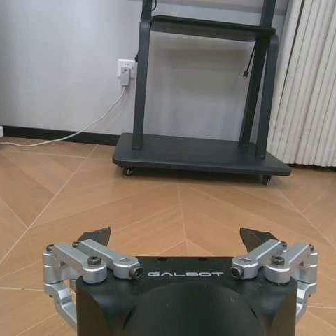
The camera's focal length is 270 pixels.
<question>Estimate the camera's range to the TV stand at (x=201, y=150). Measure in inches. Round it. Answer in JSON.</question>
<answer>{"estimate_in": 47}</answer>
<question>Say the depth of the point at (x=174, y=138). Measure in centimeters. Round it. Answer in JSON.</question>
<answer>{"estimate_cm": 136}</answer>
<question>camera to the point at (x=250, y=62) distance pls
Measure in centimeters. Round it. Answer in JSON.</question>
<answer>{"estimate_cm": 124}</answer>
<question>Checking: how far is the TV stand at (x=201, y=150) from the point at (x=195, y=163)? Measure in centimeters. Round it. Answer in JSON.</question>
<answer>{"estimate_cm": 18}</answer>
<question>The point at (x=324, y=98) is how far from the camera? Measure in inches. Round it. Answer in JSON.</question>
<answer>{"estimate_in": 49}</answer>
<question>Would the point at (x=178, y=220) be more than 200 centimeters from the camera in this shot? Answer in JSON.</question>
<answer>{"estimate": false}</answer>
